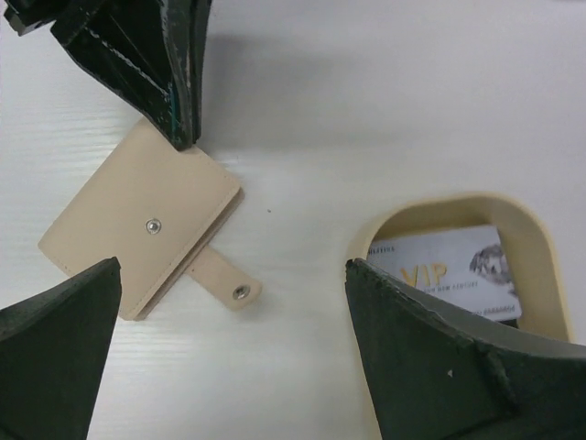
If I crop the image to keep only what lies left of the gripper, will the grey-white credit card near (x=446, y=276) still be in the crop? No
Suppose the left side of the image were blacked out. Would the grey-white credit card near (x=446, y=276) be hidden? No
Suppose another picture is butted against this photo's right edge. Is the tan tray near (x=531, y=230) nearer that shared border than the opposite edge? Yes
